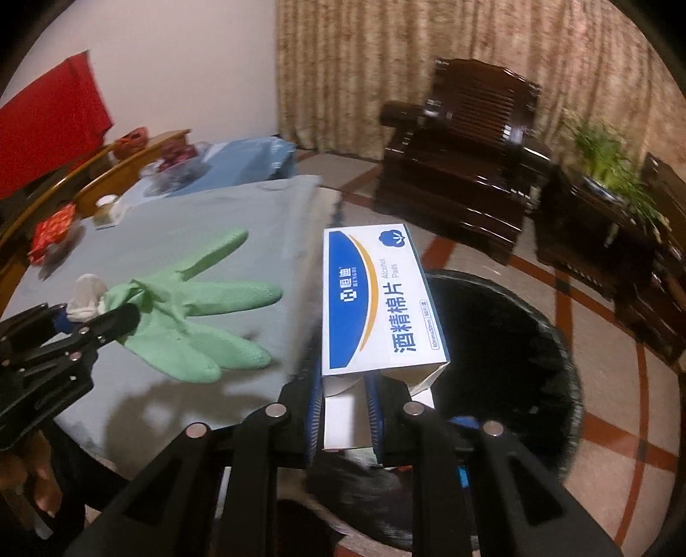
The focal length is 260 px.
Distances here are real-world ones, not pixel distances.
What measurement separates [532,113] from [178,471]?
1883 millimetres

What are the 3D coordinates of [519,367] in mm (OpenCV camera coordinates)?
(247, 105, 299)

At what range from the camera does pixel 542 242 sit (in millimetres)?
1179

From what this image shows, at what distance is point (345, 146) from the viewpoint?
6.983ft

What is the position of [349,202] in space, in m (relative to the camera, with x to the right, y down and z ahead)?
(0.038, -0.539, 1.528)

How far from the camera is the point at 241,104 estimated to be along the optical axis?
5.848 feet

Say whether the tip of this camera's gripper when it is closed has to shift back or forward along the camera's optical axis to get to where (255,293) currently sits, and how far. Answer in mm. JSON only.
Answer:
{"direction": "forward", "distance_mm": 31}

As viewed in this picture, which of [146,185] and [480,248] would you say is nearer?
[146,185]

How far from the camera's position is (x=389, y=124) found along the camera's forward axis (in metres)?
1.097

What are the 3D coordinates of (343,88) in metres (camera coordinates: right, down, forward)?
(0.003, -1.722, 1.731)

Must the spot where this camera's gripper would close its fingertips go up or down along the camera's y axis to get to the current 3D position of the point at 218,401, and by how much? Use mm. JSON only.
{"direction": "down", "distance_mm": 82}

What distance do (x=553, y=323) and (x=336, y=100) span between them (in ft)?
7.421

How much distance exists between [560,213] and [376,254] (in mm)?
1460

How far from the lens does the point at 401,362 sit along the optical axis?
0.342ft

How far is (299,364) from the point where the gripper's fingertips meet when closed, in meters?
0.151

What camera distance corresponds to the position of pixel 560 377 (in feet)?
0.755

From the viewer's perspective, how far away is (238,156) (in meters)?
0.815

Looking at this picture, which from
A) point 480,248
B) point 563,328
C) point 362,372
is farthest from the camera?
point 480,248

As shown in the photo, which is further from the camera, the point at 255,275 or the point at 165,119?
the point at 165,119

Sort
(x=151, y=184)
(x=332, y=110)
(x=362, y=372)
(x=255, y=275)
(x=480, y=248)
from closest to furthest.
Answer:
1. (x=362, y=372)
2. (x=255, y=275)
3. (x=151, y=184)
4. (x=480, y=248)
5. (x=332, y=110)

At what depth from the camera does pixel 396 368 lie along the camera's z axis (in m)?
0.104

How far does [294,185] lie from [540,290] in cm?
121.0

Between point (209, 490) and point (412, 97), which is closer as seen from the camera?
point (209, 490)

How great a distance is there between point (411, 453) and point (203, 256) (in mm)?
168

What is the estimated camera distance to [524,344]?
29.5 cm

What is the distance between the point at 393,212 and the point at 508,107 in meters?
1.056

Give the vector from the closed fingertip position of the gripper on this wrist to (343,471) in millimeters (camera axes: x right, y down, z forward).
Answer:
(-1, 123, 67)
